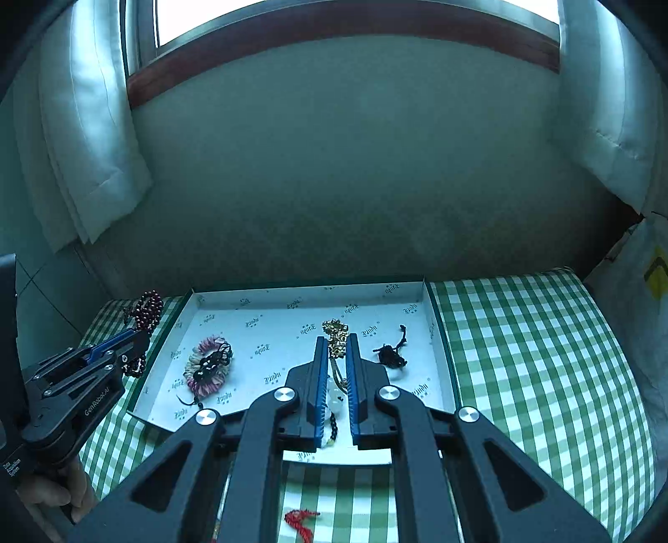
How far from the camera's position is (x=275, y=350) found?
11.09 inches

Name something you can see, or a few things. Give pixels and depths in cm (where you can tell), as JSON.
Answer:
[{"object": "green checked cloth", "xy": [522, 355], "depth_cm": 22.7}, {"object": "red cord", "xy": [301, 518]}, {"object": "gold chain", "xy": [335, 329]}, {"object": "red beads", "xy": [148, 309], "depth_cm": 18.2}, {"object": "pink fabric bracelet", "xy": [209, 366]}]

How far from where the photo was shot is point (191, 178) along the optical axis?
401 millimetres

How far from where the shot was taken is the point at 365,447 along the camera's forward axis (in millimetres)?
66

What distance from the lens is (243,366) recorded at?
0.878 feet

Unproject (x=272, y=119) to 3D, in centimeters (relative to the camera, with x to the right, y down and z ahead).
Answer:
(-10.2, -25.5, 33.5)

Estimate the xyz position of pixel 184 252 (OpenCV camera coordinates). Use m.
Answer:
(-0.356, -0.069, 0.521)

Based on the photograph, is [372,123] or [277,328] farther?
[372,123]

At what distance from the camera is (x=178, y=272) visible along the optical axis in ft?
1.842

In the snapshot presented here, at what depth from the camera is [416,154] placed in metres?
0.364

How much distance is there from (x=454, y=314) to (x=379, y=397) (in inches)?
9.93

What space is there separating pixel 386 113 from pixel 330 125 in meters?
0.088

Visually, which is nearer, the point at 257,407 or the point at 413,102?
the point at 257,407

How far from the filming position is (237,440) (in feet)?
0.204

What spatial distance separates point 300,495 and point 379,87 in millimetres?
492

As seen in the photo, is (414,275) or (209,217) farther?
(209,217)

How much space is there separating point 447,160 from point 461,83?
13.9 cm

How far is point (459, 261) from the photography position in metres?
0.493
